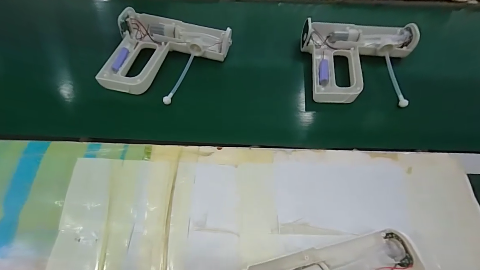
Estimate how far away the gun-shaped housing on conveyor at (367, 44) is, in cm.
46.8
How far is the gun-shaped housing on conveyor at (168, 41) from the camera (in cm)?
45.7
